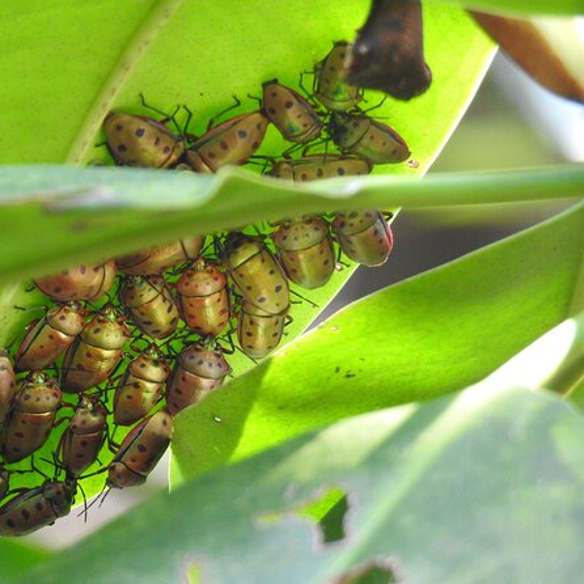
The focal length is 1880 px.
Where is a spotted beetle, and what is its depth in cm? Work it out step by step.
Position in the image: (30, 417)
Edges: (12, 461), (47, 376)
Span in pixels = √((47 − 12)² + (461 − 376)²) = 92 px
Actual span ≈ 1.6 cm
Distance from the camera = focal length × actual span ÷ span in pixels = 1880 × 1.6 ÷ 92 = 32.7 cm
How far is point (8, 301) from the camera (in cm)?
31.1
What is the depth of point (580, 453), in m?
0.24
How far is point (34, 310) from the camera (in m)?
0.32
